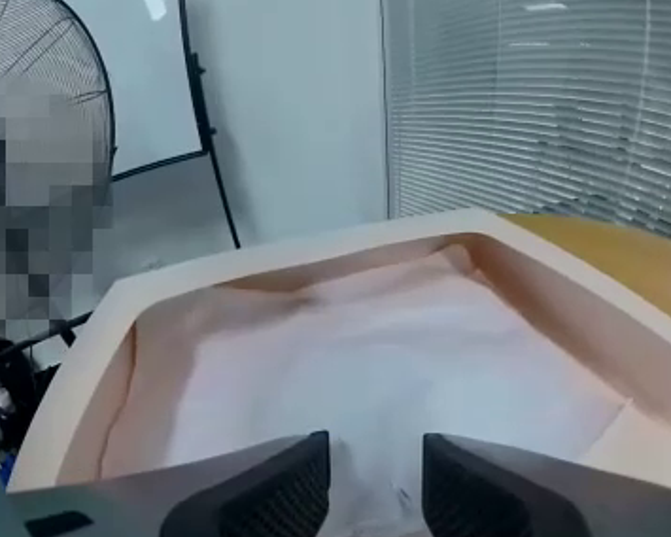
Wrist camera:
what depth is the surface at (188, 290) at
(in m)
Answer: Approx. 0.178 metres.
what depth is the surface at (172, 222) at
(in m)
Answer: Approx. 1.205 metres.
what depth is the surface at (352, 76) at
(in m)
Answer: Approx. 1.190 metres.
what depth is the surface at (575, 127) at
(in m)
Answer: Approx. 0.511 metres.
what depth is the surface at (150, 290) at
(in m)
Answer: Approx. 0.186 metres.
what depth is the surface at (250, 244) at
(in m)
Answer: Approx. 1.400 metres.
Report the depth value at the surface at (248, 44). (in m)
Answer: Approx. 1.020 metres.
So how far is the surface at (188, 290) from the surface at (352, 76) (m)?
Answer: Approx. 1.361 metres.
